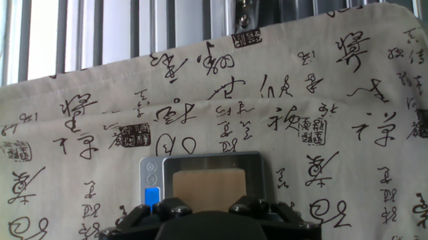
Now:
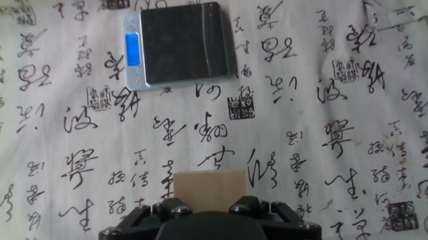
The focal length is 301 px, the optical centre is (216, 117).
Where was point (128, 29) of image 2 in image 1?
[148, 181]
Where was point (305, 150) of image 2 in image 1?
out of view
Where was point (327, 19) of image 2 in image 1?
[391, 178]
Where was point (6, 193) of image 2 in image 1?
out of view
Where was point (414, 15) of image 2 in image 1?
out of view
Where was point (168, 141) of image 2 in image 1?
out of view
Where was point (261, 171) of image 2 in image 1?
out of view
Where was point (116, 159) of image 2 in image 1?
out of view
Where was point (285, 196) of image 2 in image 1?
out of view
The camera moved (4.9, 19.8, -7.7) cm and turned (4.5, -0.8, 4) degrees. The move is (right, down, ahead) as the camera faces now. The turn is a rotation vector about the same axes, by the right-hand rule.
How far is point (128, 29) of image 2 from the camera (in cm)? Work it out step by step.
Same point in image 1: (148, 181)
Lens distortion: small
With the camera's turn undone = (148, 181) rotated by (-4.5, 0.8, -4) degrees = (157, 211)
Disparity in y = 211 - 29 = 182 px
Pixels from centre = 211 - 117 = 94 px
Depth = (focal length * move down - pixels from centre * move ahead) / disparity = (301 * 19.8 - 94 * (-7.7)) / 182 = (5959.8 - (-723.8)) / 182 = 6683.6 / 182 = 36.7 cm
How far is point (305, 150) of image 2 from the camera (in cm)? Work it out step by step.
Same point in image 1: out of view, so can't triangulate
Estimated depth ~ 34.9 cm
